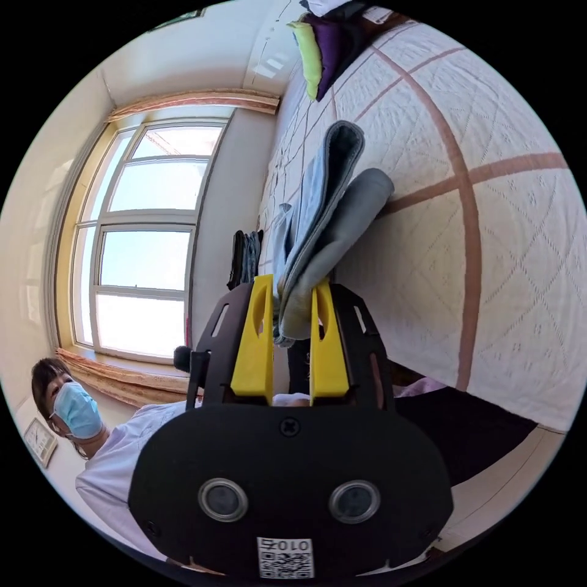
How far does the surface at (447, 305) lie from the point of view of this shot?
=> 10.3 cm
How far does the surface at (411, 321) lie from the point of view of this shot?
=> 14.1 cm
How far does the surface at (435, 204) lie from the point of view of this shot?
=> 10.1 cm
How far does the surface at (172, 265) lie from the point of view of this shot?
=> 135.5 cm
How far does the surface at (229, 353) lie from the point of view of this shot?
=> 7.1 cm
How far does the surface at (194, 183) lie from the point of view of this shot?
=> 129.6 cm
